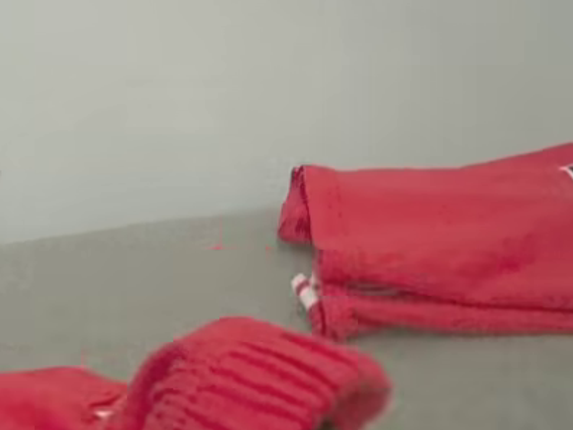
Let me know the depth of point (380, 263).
Looks like 327 millimeters.
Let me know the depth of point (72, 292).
Looks like 374 millimeters.
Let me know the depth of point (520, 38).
Looks like 646 millimeters.
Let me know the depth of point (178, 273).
Looks like 390 millimeters.
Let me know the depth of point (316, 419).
Looks like 91 millimeters.
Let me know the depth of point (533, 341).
Looks like 326 millimeters.
